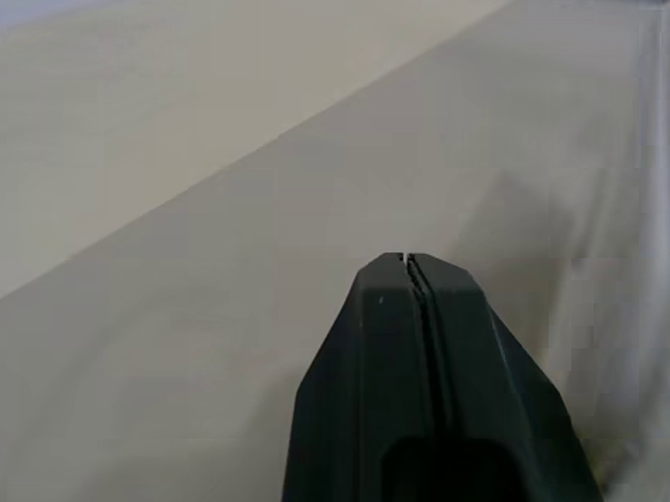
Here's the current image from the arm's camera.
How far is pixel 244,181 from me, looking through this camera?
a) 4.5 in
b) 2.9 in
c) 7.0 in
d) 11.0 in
d
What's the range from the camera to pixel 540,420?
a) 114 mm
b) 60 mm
b
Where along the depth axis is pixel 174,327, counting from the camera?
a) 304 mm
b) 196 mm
b
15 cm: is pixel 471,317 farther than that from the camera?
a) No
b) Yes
a
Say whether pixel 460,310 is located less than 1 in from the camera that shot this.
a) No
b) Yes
a
